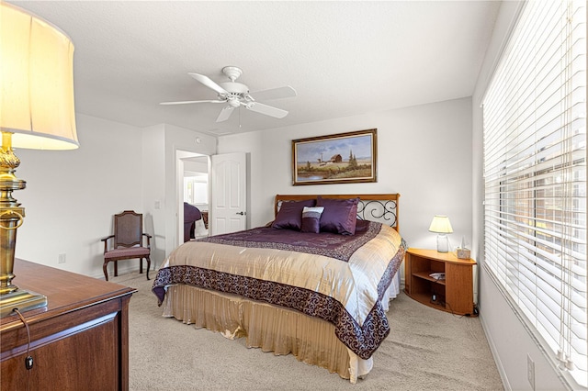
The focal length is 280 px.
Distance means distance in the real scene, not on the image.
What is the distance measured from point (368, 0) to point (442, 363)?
257 cm

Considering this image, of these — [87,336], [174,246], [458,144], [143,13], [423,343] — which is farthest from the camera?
[174,246]

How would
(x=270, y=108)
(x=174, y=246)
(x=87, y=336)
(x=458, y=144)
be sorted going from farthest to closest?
(x=174, y=246)
(x=458, y=144)
(x=270, y=108)
(x=87, y=336)

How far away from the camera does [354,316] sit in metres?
1.80

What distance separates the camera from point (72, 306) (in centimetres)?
88

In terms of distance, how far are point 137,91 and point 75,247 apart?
99.5 inches

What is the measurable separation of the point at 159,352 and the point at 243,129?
3772 millimetres

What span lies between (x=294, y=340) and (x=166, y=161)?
12.3 ft

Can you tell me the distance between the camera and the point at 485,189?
265 cm

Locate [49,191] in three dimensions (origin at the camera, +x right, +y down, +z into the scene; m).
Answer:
(-3.33, -0.06, 3.79)

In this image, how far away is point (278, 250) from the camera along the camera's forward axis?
94.0 inches

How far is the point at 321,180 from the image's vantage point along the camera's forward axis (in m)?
4.51

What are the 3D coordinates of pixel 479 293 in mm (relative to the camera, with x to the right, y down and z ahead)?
(1968, 1040, 2963)

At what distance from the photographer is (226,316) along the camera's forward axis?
8.11 feet

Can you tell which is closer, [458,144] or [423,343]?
[423,343]

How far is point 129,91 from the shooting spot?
3.23 m

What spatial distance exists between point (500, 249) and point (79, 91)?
4448 mm

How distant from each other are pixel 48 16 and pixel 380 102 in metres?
3.35

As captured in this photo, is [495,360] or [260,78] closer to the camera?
[495,360]

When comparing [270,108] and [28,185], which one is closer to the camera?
[270,108]

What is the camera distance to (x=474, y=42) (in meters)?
2.28

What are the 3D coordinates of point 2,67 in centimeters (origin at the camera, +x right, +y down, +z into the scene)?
(-71, -31, 68)

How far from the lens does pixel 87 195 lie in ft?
13.8
